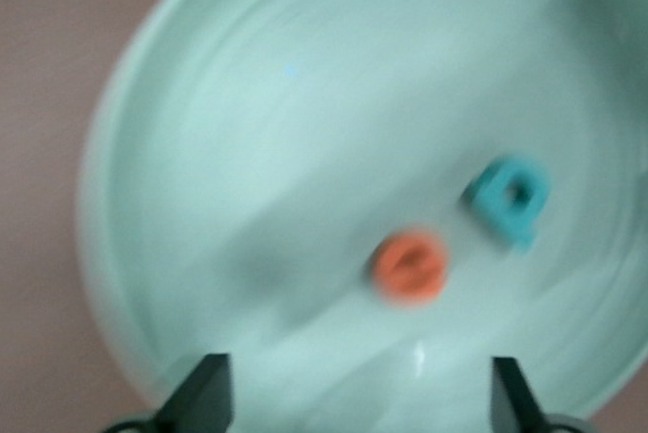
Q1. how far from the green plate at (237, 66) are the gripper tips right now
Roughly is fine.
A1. Approx. 10cm.

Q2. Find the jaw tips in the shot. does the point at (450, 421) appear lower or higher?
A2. Lower.

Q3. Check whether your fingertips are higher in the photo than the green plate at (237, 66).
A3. No.

